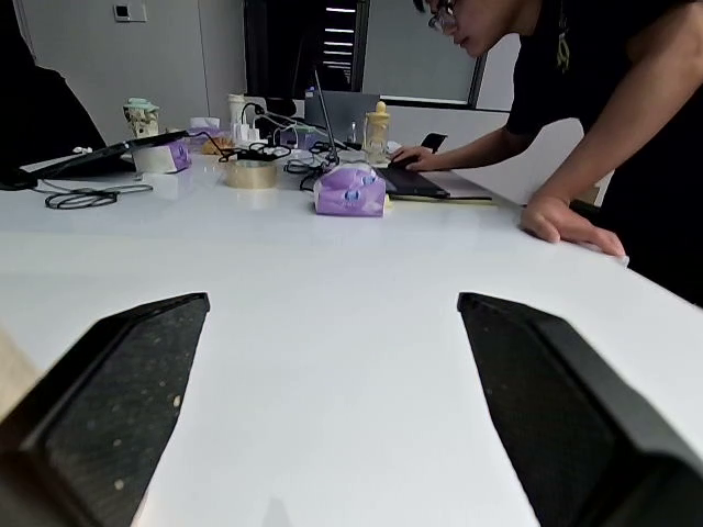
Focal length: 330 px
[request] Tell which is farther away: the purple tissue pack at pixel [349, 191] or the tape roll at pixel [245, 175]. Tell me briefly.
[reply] The tape roll, by depth.
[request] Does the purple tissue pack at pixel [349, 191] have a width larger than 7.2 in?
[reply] no
